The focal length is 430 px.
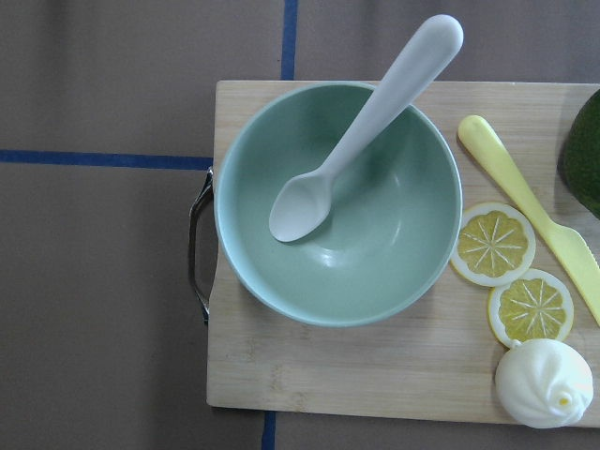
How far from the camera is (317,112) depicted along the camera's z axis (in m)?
0.261

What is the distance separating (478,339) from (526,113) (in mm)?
163

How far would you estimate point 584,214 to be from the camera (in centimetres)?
30.2

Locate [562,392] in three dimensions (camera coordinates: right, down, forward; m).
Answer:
(0.163, 0.106, 0.270)

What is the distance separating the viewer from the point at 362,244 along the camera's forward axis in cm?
28.8

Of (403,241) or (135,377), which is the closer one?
(403,241)

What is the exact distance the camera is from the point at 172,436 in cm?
33.5

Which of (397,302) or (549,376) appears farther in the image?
(549,376)

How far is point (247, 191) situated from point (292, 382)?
0.145 meters

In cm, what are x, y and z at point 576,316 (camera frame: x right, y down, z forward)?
(19.2, 6.5, 30.1)

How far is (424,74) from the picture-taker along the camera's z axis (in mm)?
217

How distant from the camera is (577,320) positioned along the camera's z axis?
301 millimetres

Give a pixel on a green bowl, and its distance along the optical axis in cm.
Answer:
[375,254], 28.1 cm

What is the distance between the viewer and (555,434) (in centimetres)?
31.3

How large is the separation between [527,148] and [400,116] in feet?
0.390

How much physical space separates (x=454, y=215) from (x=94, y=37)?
0.299 metres

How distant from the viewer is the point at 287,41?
32.7 cm

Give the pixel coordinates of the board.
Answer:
[375, 375]

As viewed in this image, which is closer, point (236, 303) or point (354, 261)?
point (354, 261)
